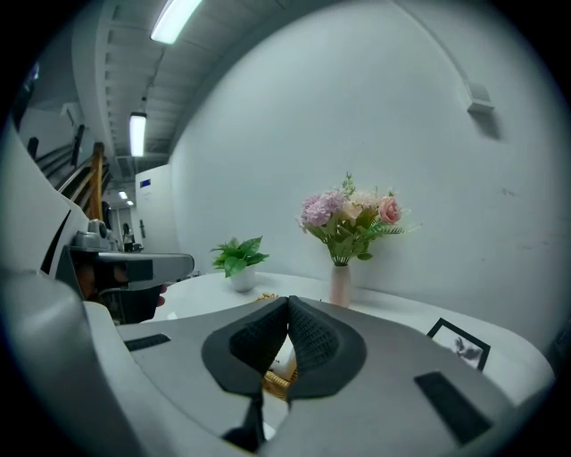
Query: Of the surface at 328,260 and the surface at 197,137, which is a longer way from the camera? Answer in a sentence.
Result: The surface at 197,137 is more distant.
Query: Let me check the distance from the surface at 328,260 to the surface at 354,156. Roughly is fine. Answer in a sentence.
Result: I get 35 centimeters.
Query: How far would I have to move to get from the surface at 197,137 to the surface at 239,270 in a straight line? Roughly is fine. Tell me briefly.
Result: 135 centimeters or so.
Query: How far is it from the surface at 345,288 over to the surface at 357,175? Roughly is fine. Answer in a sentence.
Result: I get 32 centimeters.
